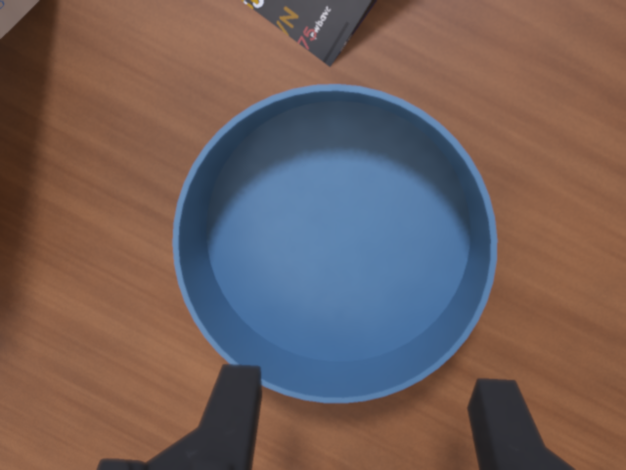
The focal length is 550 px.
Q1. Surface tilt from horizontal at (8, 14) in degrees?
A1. 90

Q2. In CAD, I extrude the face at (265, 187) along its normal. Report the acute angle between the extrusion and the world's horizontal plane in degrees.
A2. 90

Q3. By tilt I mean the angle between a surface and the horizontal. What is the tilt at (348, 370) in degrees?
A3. 85

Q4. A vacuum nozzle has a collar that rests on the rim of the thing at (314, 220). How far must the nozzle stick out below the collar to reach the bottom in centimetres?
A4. 2.1

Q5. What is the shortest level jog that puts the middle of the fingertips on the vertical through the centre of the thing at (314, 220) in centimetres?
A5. 2.3

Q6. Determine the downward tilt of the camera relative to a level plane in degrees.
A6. 78

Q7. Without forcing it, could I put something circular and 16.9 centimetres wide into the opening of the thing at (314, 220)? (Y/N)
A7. N

